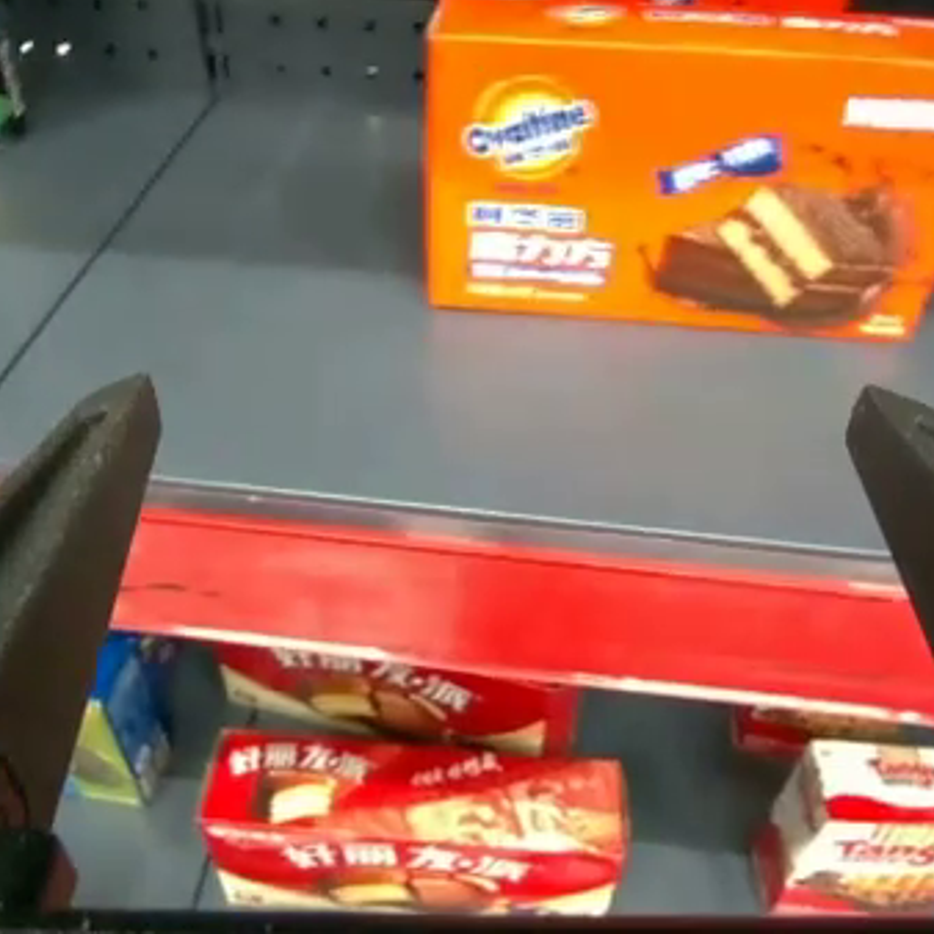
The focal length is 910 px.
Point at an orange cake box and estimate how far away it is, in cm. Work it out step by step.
Pixel: (706, 169)
Edges: (716, 328), (731, 11)
Size in the image = sqrt((731 - 716)^2 + (328 - 11)^2) = 317 px
Physical size ≈ 10.3 cm
Depth = focal length * physical size / size in the image = 910 * 10.3 / 317 = 29.6 cm
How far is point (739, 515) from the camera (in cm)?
26.4
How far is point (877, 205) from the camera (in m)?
0.287
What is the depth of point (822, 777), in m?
0.470
